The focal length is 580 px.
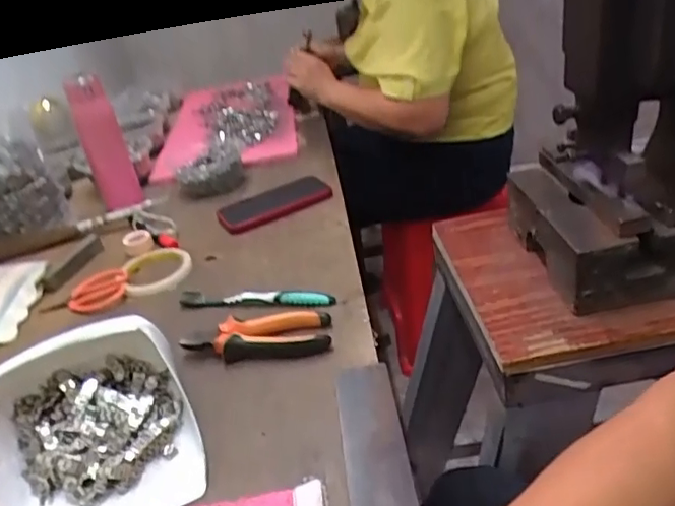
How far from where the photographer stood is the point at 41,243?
0.899 m

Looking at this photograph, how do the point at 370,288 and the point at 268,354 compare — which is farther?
the point at 370,288

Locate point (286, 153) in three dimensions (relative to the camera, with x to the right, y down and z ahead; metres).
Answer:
(-0.098, -0.190, 1.115)

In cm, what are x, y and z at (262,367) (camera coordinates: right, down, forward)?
(-7.4, 11.3, 57.2)

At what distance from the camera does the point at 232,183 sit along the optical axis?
0.981 metres

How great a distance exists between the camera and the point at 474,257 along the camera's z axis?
28.88 inches

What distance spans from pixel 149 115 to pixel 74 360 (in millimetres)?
877

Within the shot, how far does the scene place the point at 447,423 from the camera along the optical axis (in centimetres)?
107.1

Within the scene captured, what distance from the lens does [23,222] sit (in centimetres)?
87.7

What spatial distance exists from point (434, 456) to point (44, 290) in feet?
2.462

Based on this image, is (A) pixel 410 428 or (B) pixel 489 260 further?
(A) pixel 410 428

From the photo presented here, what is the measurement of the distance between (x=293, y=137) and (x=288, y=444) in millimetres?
741

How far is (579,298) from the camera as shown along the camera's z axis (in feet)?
1.981

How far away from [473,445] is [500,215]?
0.516 meters

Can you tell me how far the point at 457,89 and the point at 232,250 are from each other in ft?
2.159

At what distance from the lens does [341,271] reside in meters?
0.728

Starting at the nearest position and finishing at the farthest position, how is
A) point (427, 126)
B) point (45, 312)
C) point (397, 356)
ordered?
point (45, 312) → point (427, 126) → point (397, 356)

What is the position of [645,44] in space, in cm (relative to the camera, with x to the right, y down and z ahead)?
(27.7, -18.8, 52.4)

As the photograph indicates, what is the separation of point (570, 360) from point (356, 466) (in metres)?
0.262

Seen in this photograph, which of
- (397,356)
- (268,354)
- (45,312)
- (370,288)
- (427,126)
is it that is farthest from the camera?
(370,288)

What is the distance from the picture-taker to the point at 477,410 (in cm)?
133.0

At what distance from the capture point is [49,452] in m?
0.473

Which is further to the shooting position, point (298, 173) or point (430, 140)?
point (430, 140)
